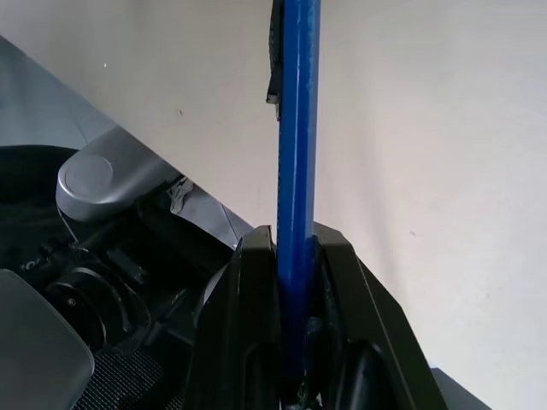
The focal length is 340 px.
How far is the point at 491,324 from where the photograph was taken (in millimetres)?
158

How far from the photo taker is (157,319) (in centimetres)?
31.6

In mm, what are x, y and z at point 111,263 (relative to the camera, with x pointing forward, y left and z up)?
(316, 145, -60)

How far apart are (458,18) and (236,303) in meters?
0.132

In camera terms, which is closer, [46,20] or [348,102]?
[348,102]

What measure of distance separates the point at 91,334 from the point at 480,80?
313 millimetres

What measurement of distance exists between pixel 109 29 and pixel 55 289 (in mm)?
215

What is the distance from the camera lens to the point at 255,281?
0.066 meters

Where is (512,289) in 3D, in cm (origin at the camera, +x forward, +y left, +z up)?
(14.9, -11.4, -4.1)

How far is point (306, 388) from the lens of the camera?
0.070 meters

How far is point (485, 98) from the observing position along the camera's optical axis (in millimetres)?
129

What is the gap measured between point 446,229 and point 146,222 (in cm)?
32.9

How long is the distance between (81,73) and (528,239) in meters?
0.254

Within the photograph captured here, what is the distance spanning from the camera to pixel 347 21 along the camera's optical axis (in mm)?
138

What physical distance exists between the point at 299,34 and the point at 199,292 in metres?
0.319

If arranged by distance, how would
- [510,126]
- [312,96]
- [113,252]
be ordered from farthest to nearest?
[113,252], [510,126], [312,96]

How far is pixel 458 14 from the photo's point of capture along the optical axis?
12.3cm

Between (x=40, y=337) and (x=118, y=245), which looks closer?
(x=40, y=337)

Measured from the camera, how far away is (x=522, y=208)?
0.450ft

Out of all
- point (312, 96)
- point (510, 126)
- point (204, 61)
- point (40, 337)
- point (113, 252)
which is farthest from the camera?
point (113, 252)

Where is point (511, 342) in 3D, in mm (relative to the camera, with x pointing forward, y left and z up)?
(156, -119, -69)

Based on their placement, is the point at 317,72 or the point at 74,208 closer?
the point at 317,72

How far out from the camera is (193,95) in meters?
0.184
